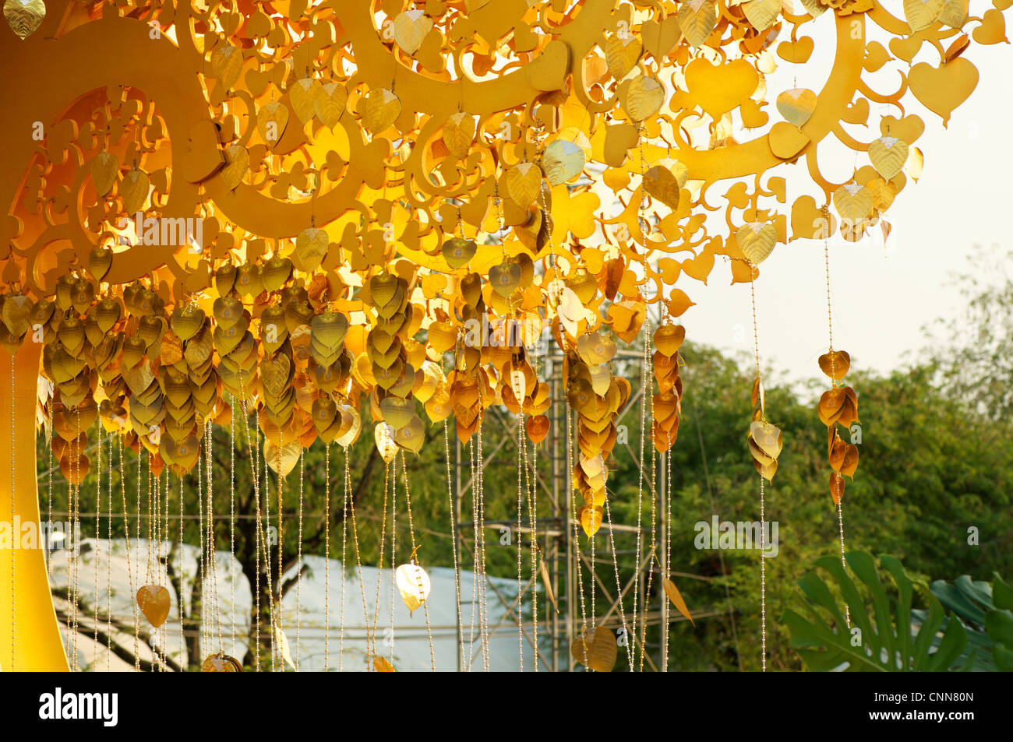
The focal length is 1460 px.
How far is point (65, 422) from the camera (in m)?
4.426
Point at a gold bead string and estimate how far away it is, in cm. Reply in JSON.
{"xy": [833, 380], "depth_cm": 367.1}
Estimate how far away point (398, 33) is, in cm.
360.5
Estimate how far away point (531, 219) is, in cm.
354.6
